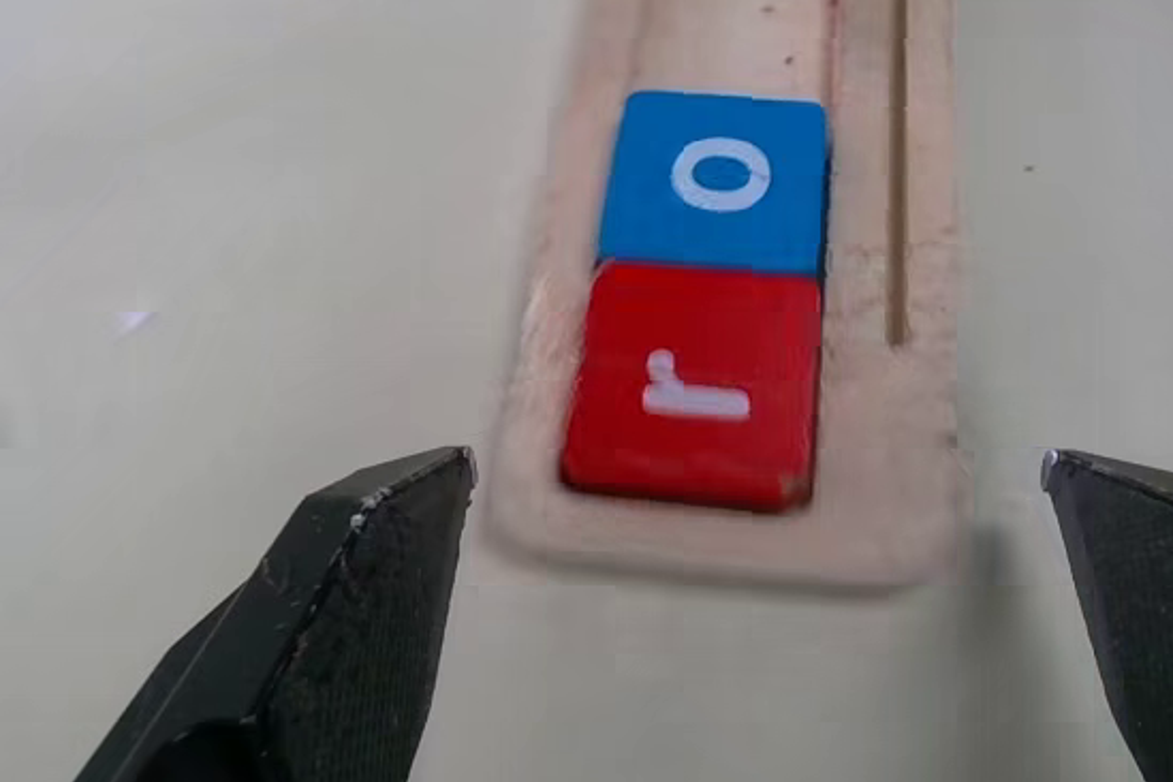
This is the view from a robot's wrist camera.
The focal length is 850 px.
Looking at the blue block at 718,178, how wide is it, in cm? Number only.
3.1
